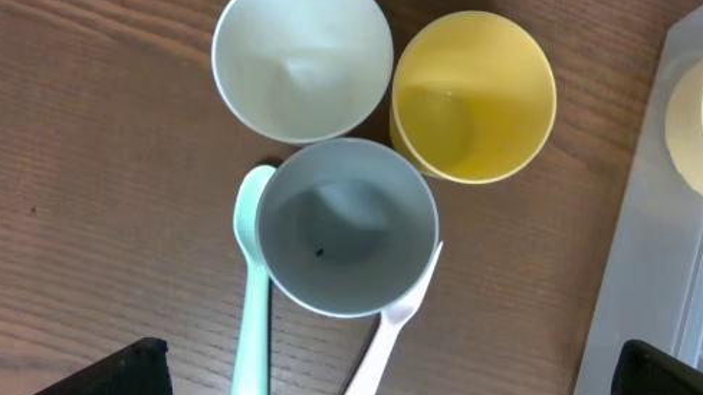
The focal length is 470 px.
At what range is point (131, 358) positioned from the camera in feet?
0.293

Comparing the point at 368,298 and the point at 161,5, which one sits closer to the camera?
the point at 368,298

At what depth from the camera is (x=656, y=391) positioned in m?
0.072

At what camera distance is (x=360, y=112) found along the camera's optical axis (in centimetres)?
20.6

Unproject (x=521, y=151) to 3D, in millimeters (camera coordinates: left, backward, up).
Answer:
(-79, -212, 21)

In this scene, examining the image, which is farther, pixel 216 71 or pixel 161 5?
pixel 161 5

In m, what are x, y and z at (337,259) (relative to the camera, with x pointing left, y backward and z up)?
(0.008, -0.279, -0.037)

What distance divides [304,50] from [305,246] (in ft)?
0.366

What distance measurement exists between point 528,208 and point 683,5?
0.591ft

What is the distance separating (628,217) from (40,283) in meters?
0.349

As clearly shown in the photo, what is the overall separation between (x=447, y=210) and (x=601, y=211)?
0.102 metres

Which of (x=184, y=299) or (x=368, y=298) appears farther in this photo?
(x=184, y=299)

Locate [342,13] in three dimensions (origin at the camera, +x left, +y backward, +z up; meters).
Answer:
(0.004, -0.223, 0.088)

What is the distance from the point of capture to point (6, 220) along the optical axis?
10.80 inches

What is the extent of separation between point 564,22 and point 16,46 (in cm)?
33.2

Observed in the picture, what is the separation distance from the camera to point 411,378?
0.280 m

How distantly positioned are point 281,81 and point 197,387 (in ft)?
0.606

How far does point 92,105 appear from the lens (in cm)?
27.9

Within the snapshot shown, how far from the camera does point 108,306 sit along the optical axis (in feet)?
0.901

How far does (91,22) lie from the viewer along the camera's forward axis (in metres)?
0.281

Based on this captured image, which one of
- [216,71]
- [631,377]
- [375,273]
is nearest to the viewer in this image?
[631,377]

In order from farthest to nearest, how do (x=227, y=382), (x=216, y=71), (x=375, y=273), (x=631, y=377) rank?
(x=227, y=382), (x=375, y=273), (x=216, y=71), (x=631, y=377)

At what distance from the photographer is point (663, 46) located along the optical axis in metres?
0.296
